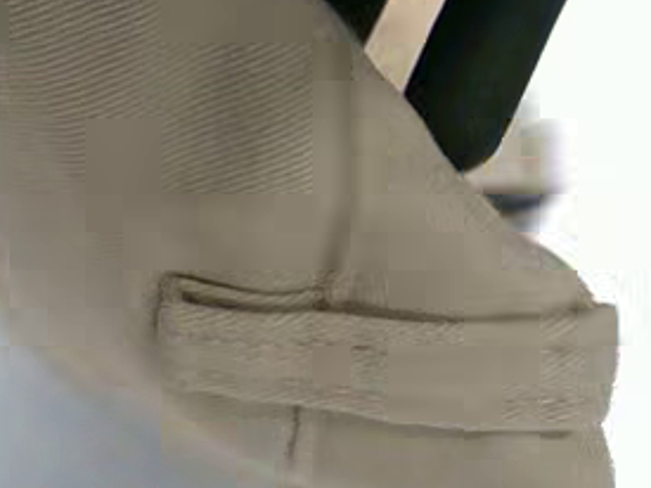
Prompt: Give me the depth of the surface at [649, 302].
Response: 43.3 cm

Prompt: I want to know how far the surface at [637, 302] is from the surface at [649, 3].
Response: 19.8 cm

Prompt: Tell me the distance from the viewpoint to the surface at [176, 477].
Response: 25.6 cm

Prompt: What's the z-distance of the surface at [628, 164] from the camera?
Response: 46.4 cm

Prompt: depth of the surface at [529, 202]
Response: 40.9 cm

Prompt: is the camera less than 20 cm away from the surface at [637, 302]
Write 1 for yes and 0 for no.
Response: 0

